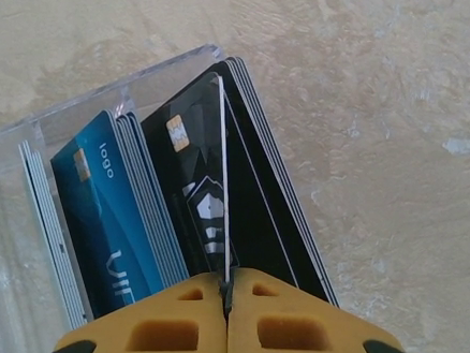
Measured from the fingertips in the gripper frame, the black card near column 192, row 174 lies 0.5 inches left, 0.2 inches up and 1.6 inches forward.
The range from the camera to the blue card near column 106, row 217 is 5.6 inches.
I need to move sideways to line up with the blue card near column 106, row 217, and the move is 1.6 inches left.
